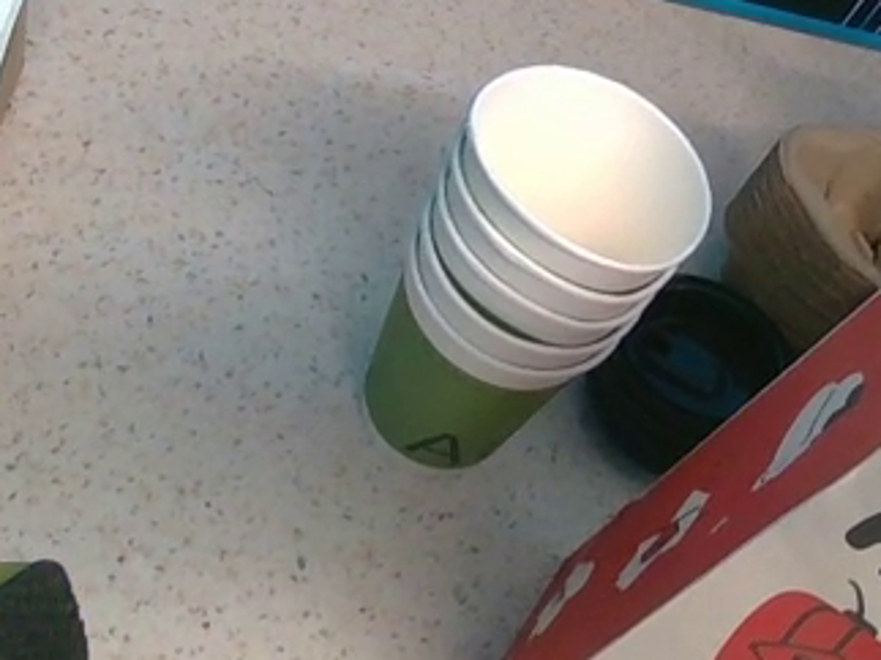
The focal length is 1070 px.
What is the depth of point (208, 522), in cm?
39.8
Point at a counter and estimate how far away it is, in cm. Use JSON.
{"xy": [195, 99], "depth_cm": 52.2}
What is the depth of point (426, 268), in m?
0.367
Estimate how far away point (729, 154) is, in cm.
68.5
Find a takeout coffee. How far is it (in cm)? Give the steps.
Location: (445, 394)
Endpoints: (419, 227), (628, 321)
Size in pixels = sqrt((628 - 419)^2 + (321 - 227)^2) = 229 px
Real size: about 7.8 cm
Depth = focal length * real size / size in pixels = 1070 * 7.8 / 229 = 36.4 cm
